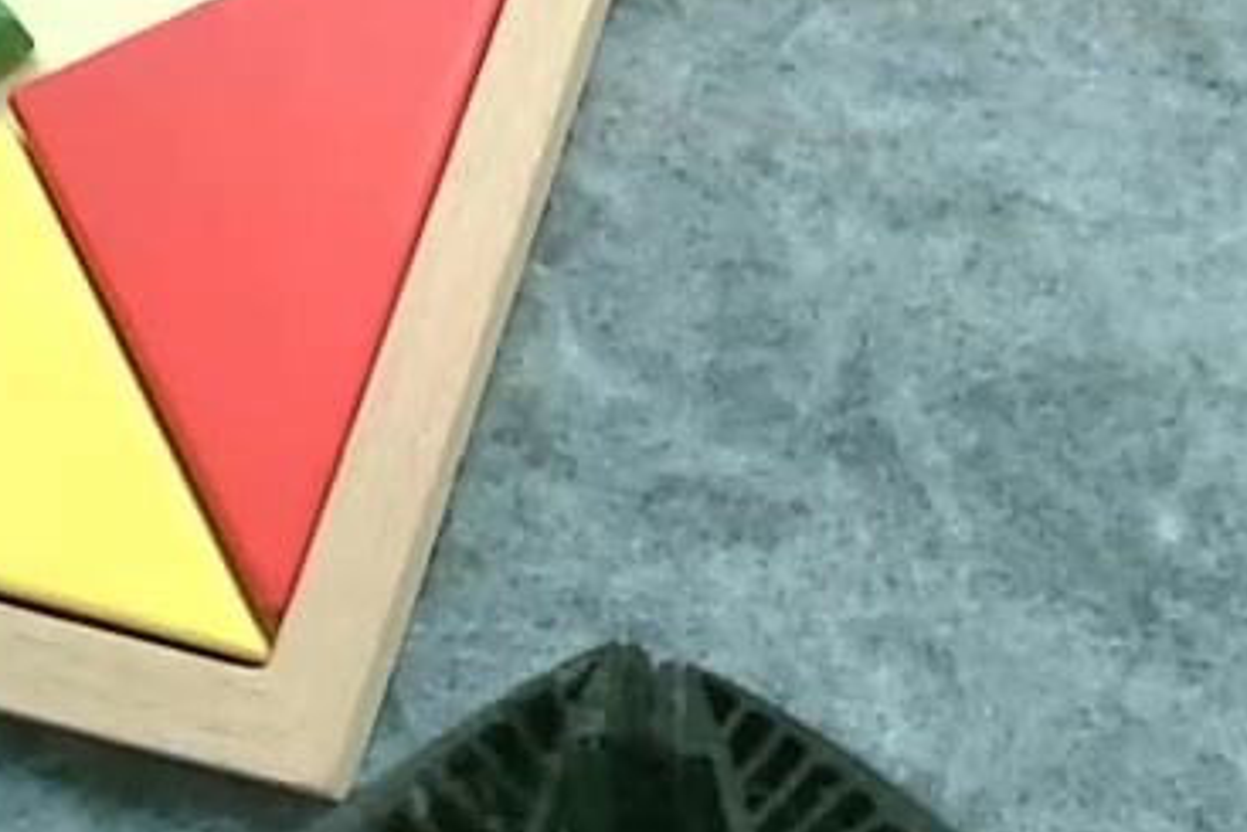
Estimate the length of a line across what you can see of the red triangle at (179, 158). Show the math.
Physical size ≈ 4.7 cm
Edges: (14, 99), (417, 243)
Apparent size = sqrt((417 - 14)^2 + (243 - 99)^2) = 428 px
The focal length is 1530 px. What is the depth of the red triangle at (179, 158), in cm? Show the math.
Distance from the camera = focal length * physical size / apparent size = 1530 * 4.7 / 428 = 16.8 cm
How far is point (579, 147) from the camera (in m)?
0.178
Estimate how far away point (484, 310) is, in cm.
16.2
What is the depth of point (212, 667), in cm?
14.8
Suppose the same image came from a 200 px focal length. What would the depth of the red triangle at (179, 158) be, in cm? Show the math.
Distance from the camera = focal length * physical size / apparent size = 200 * 4.7 / 428 = 2.2 cm
